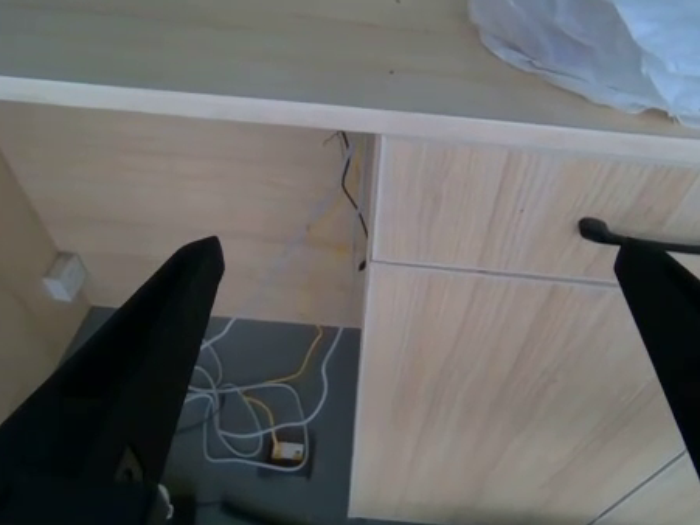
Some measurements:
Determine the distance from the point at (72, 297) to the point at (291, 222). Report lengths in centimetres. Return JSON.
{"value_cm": 54.3}
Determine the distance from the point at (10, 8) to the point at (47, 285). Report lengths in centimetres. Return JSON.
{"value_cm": 85.7}
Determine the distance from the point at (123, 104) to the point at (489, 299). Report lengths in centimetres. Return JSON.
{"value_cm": 33.2}
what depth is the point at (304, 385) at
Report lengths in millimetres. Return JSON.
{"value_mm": 1218}
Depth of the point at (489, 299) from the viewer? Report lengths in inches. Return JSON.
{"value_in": 18.6}
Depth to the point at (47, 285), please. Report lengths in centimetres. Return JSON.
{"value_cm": 115.7}
